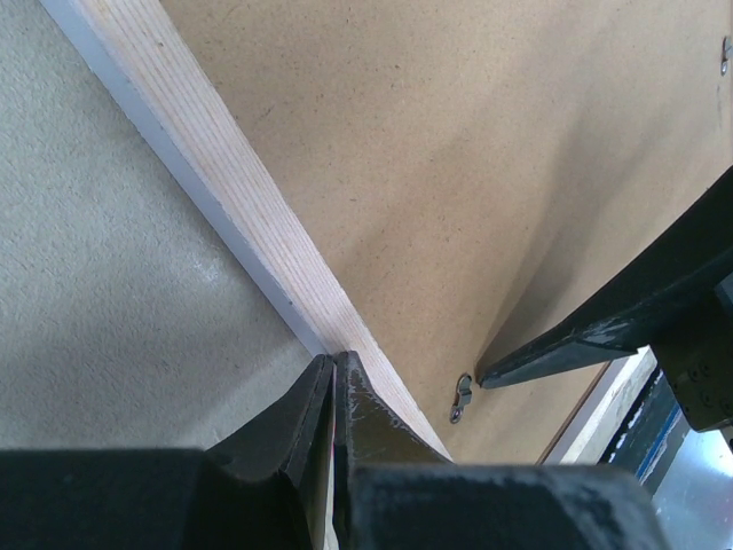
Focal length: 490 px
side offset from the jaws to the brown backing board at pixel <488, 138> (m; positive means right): 0.05
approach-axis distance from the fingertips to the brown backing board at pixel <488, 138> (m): 0.08
